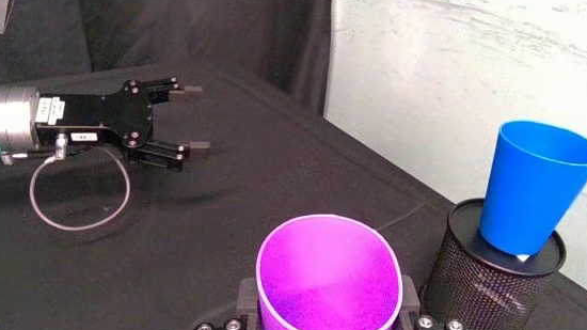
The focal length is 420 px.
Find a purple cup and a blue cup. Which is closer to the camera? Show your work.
Purple cup: pixel (328, 271), depth ≈ 17.4 cm
Blue cup: pixel (543, 162), depth ≈ 25.2 cm
Compare the depths: 17.4 < 25.2
Answer: purple cup
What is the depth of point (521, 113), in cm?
67.8
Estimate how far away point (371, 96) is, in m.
0.97
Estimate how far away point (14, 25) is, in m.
0.68
